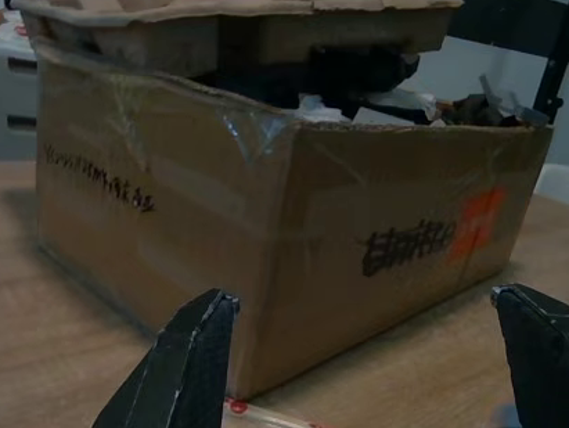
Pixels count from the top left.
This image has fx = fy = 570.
The range from the camera to the spot at pixel (274,251) is 32.6 centimetres.
Relative to the camera, the spot at pixel (141,273) sits at a depth of 39.4 centimetres.
Given the spot at pixel (39,229) and the spot at pixel (190,201), the farther one from the lens is the spot at pixel (39,229).
Of the spot at pixel (209,409) and the spot at pixel (176,25), the one farther from the camera is the spot at pixel (176,25).
The straight-line distance between the spot at pixel (209,409) and the spot at pixel (190,201) is 27.1 centimetres.
The depth of the spot at pixel (403,226) is 42.9 centimetres.
The Euclidean distance from the spot at pixel (176,25) to the spot at pixel (403,226) measures 21.8 centimetres.
